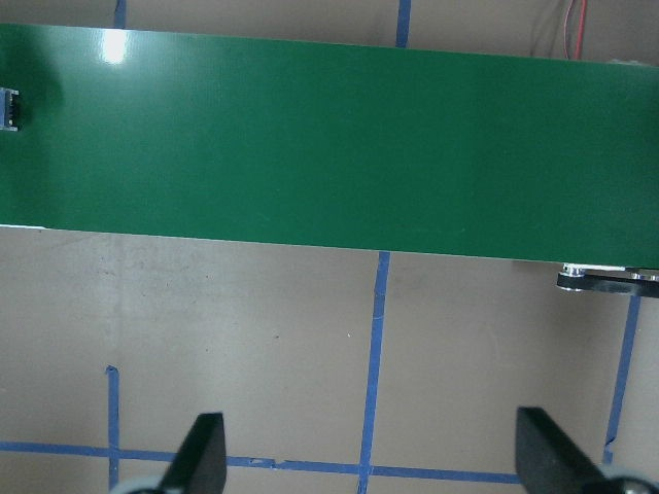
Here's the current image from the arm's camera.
By my estimate, the spot at pixel [153, 136] is 14in from the camera.
The range from the camera to the spot at pixel [408, 214] is 14in.
From the lens, the spot at pixel [103, 284] is about 17in away.
The distance between the camera and the spot at pixel [585, 458] comes out to 4in.
The Euclidean distance from the spot at pixel [408, 214] to the spot at pixel [120, 295] measures 11in.
The estimated depth of the spot at pixel [478, 399] from the camera is 18in.
The distance between the camera and the spot at pixel [120, 295] comes out to 17in.
Going straight from the spot at pixel [478, 399] to the spot at pixel [585, 458] covers 14in.
